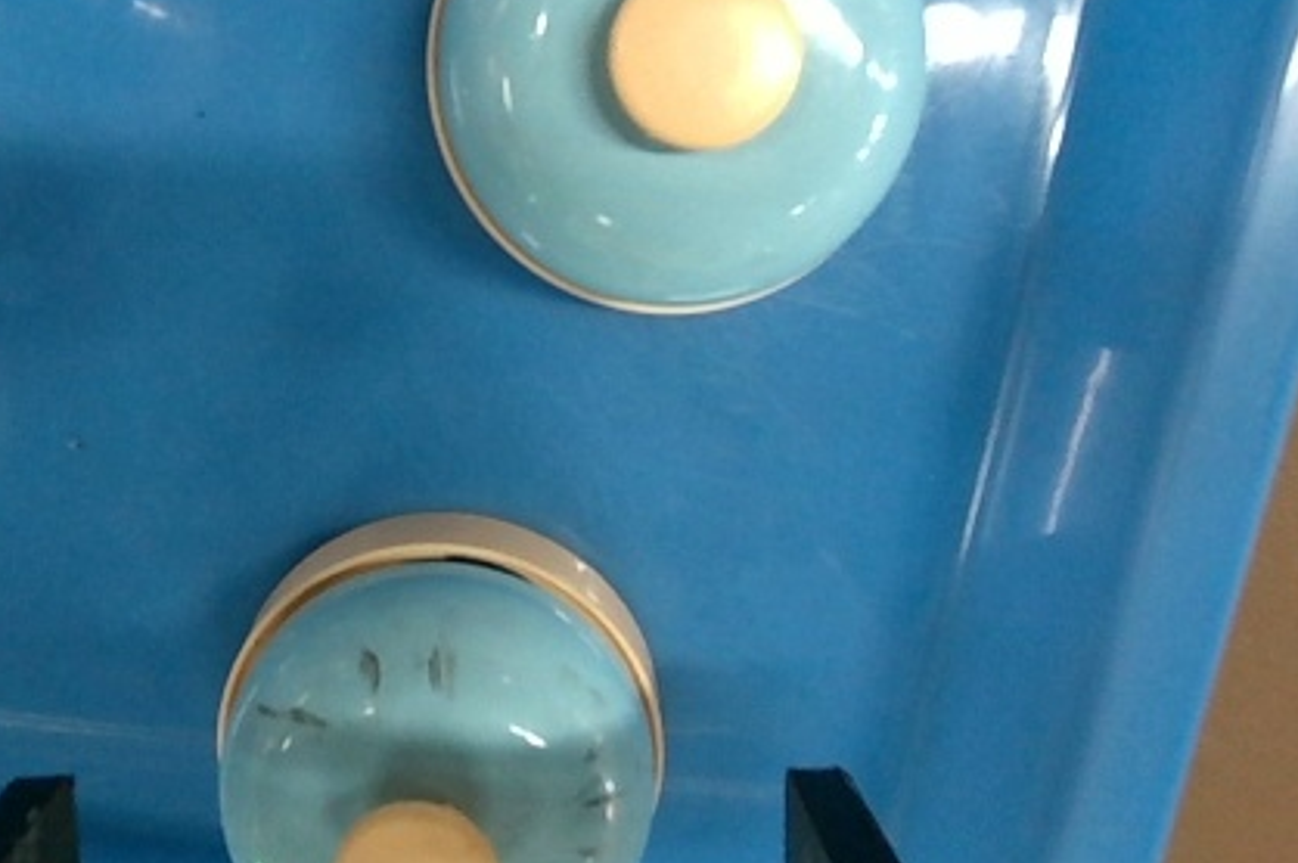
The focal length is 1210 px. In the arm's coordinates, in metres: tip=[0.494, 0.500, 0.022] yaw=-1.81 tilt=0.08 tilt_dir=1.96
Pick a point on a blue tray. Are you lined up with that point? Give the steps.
Blue tray: at (1, 271)
Spot straight below the gripper: (430, 792)
Gap right in the image ≈ -0.063 m
Gap up in the image ≈ 0.070 m
Image right, in the arm's axes = (cos(yaw), sin(yaw)) = (cos(-1.81), sin(-1.81)) = (-0.237, -0.972)
Image up, in the arm's axes = (-sin(yaw), cos(yaw)) = (0.972, -0.237)
Move = gap right * image right + gap up * image up = -0.063 * (-0.237, -0.972) + 0.070 * (0.972, -0.237) = (0.083, 0.045) m
Goal = tip + move = (0.494, 0.500) + (0.083, 0.045) = (0.577, 0.545) m
Length of the move = sqrt(0.083^2 + 0.045^2) = 0.094 m
Lined up (within 0.02 m)? 0.094 >= 0.02, so no
